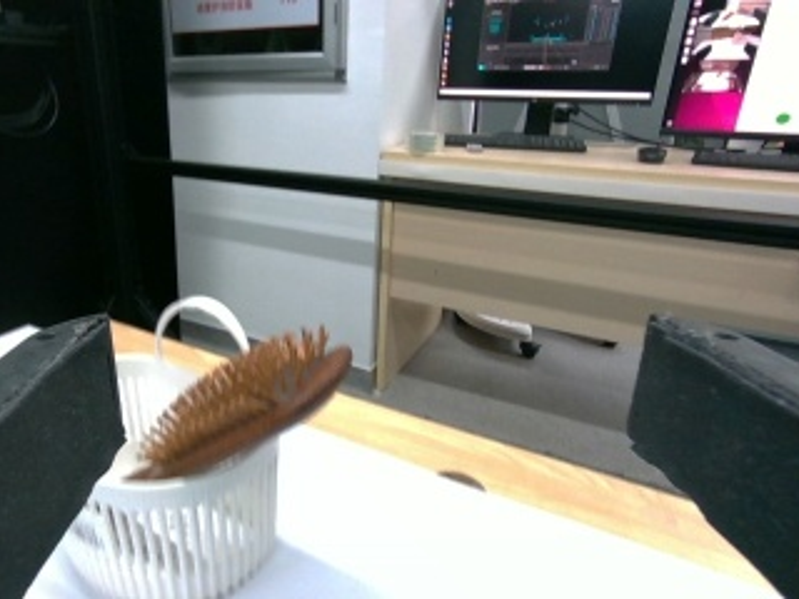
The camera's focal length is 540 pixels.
[request] Which side should I shove the basket located at (171, 537) from, right or left, so it slides out of the frame across the closer side edge?
A. left B. right
[reply] B
[request] Would shoving the brown wooden hairbrush leftward bring it closer to the middle of the picture?
A. yes B. no
[reply] B
